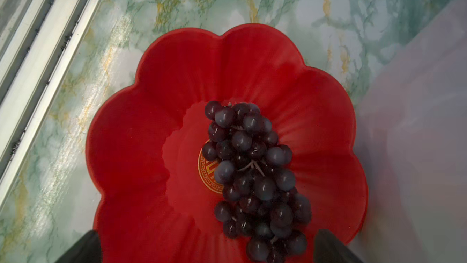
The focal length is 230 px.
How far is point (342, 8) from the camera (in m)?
0.300
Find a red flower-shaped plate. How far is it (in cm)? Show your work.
Pixel: (172, 260)
Edges: (95, 185), (360, 166)
Apparent size = √((360 - 95)² + (185 - 166)²) = 266 px
True size ≈ 22.4 cm
Depth = focal length · true size / apparent size = 230 · 22.4 / 266 = 19.4 cm
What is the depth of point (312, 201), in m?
0.233
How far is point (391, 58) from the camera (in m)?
0.306
